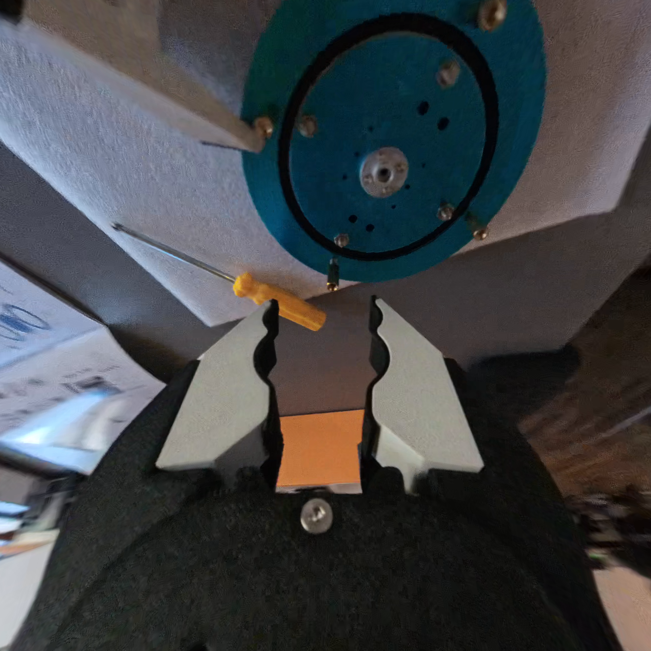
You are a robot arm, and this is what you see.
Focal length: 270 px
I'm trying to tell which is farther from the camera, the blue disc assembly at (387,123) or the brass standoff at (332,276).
The brass standoff
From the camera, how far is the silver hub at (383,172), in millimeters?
Approx. 118 mm
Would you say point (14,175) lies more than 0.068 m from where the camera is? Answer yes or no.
Yes
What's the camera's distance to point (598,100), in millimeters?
Approx. 120 mm
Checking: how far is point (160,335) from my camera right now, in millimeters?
Approx. 243 mm
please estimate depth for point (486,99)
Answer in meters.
Approx. 0.100 m
